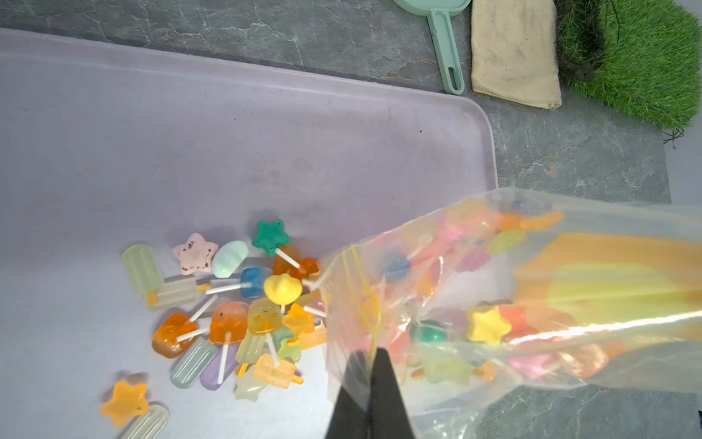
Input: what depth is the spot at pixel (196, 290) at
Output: I'd estimate 18.0 cm.
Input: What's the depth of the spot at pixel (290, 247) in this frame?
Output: It's 19.9 cm away.
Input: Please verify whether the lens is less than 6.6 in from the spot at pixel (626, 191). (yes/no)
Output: no
